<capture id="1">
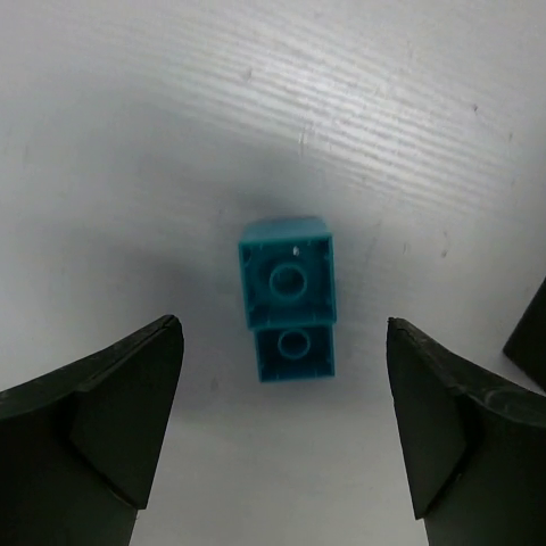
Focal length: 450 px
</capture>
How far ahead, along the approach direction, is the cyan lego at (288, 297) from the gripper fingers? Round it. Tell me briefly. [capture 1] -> Approximately 0.01m.
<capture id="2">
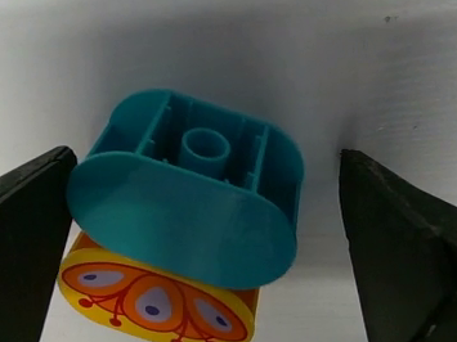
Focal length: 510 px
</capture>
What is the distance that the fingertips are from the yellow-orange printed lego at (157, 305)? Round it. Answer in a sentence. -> It measures 0.05m.
